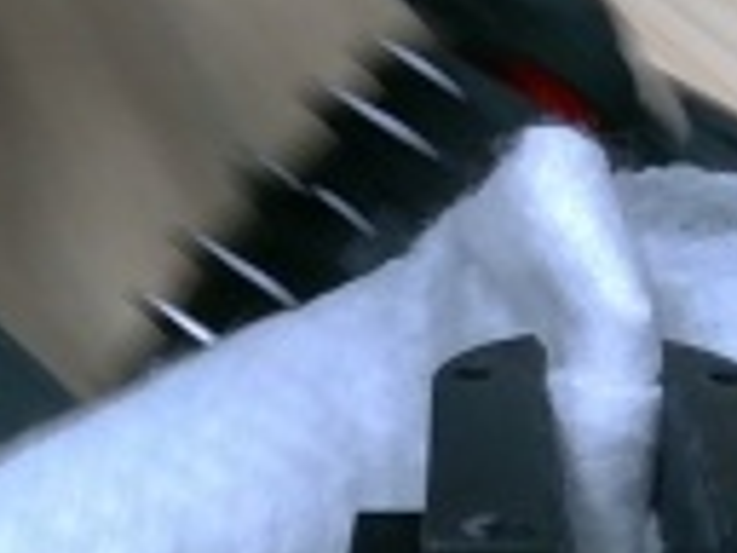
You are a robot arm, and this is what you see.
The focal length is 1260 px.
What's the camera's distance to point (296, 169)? 140 millimetres
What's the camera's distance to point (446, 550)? 68 millimetres
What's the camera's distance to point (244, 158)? 191 millimetres
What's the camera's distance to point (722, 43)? 198 millimetres
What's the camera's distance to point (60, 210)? 188 millimetres
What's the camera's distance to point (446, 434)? 78 millimetres
